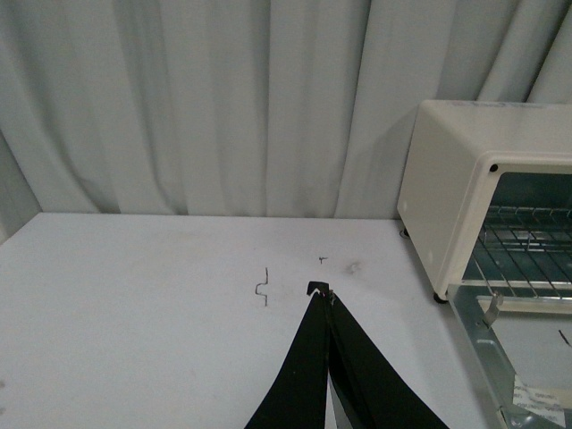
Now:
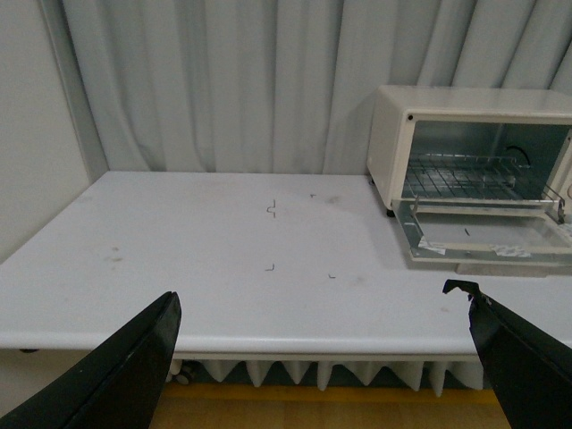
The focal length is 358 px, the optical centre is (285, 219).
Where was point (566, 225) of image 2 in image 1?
out of view
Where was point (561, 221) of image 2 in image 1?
out of view
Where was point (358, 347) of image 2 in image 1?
hidden
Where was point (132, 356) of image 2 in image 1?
on the gripper
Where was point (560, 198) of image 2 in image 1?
out of view
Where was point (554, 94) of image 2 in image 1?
out of view
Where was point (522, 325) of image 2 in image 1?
on the gripper
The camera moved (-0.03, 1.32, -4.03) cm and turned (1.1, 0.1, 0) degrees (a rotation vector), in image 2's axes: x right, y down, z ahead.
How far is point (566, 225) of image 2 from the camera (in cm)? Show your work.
In image 1: out of view, so can't triangulate
Depth ≈ 56.0 cm
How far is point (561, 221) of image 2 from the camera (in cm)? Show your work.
In image 1: out of view, so can't triangulate
Depth ≈ 56.4 cm
